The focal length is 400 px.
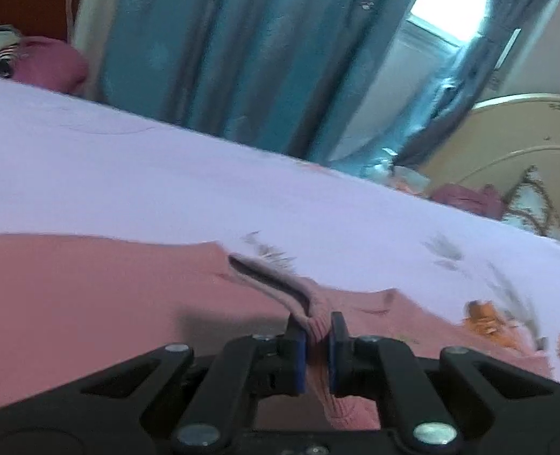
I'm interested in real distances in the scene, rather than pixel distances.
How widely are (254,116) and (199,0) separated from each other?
1.374 feet

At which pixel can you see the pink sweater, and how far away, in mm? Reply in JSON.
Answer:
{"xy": [57, 290], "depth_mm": 215}

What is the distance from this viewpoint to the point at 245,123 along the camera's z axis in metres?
1.268

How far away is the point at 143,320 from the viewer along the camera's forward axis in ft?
0.745

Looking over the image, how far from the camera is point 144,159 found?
1.212ft

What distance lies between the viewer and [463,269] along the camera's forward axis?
0.411 meters

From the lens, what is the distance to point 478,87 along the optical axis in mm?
1148

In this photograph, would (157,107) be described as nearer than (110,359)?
No

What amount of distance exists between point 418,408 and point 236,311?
198 mm

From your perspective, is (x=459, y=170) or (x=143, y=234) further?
(x=459, y=170)

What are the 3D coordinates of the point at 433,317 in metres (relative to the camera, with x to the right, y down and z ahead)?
(0.135, 0.080, 0.333)

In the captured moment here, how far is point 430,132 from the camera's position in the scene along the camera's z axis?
123.0 cm

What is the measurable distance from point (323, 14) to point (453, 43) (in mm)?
471

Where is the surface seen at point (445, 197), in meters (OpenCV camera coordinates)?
(0.610, -0.114, 1.400)

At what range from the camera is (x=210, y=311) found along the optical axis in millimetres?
250

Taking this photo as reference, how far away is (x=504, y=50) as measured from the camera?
119.1cm

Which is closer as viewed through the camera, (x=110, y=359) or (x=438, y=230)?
(x=110, y=359)

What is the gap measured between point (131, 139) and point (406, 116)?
111.0 cm
